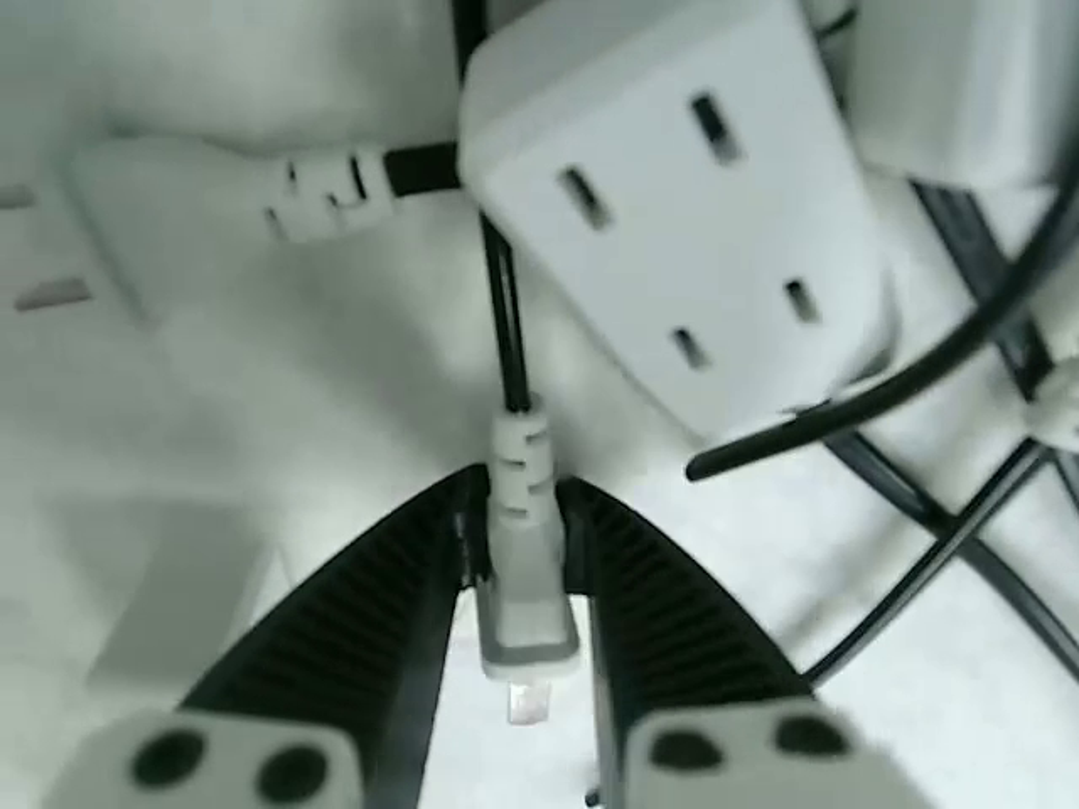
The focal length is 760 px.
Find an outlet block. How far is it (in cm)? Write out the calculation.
Location: (675, 203)
Edges: (532, 258), (849, 144)
Span in the image = √((849 - 532)² + (258 - 144)²) = 337 px
Physical span ≈ 2.9 cm
Depth = focal length × physical span / span in the image = 760 × 2.9 / 337 = 6.5 cm
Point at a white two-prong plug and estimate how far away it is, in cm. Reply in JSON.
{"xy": [520, 597], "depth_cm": 11.3}
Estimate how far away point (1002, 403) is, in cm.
10.6
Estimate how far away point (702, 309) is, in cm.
7.5
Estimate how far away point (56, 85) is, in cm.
9.0
